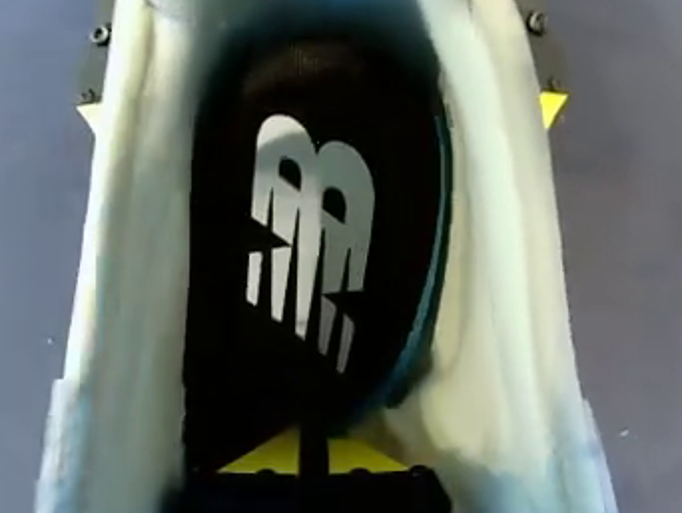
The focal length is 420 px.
In camera coordinates, the point at [597, 254] has a depth of 13.9 centimeters.
Of the point at [96, 106] and the point at [44, 202], the lower depth value goes to the point at [96, 106].
The estimated depth of the point at [26, 256] from the camera is 13.5 centimeters.
Looking through the camera, the point at [631, 174] is about 14.1 centimeters away.
The distance between the lens and the point at [20, 230] is 13.6 centimeters.
The range from the camera to the point at [629, 336] is 13.8 centimeters.
